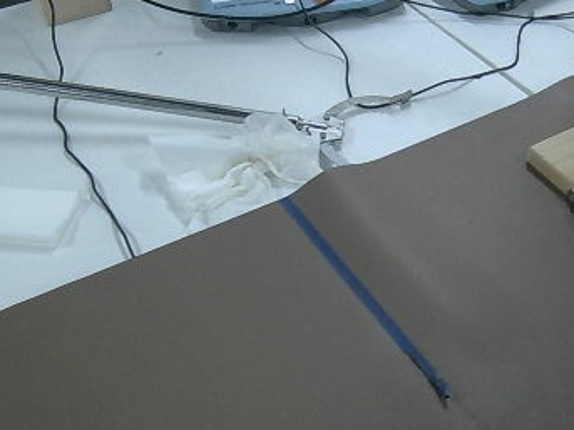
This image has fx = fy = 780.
### how far away is the spot at [312, 283] from the spot at [14, 275]
Answer in centimetres.
33.3

### Please report the distance between the lens and the spot at [400, 256]. Answer in centimetres.
63.0

### camera to the spot at [191, 67] distance pls
Answer in centimetres.
106.0

### 20 centimeters: is the spot at [312, 283] farther than that from the camera?
Yes.

### what depth is the spot at [496, 424] at
Answer in centimetres.
50.4

### What's the spatial distance between the spot at [12, 312] and the spot at [400, 256]? Answer in centimetres.
30.1

### Depth to the spot at [14, 275], please. Answer in centimetres.
79.2

